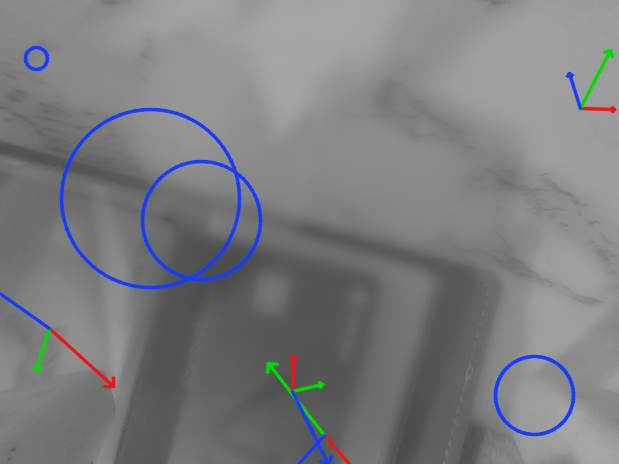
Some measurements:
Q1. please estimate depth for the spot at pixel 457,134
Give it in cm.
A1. 11.5 centimeters.

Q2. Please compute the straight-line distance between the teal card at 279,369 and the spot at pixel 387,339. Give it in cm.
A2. 2.9 centimeters.

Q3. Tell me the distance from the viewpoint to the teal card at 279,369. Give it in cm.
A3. 10.2 centimeters.

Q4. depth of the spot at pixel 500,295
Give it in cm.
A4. 11.3 centimeters.

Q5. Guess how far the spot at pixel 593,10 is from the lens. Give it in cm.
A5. 11.4 centimeters.

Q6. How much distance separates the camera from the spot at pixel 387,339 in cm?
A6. 10.5 centimeters.

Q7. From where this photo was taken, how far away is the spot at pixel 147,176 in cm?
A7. 11.9 centimeters.

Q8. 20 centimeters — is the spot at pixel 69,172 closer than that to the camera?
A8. Yes.

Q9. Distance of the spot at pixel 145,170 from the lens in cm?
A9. 11.9 centimeters.

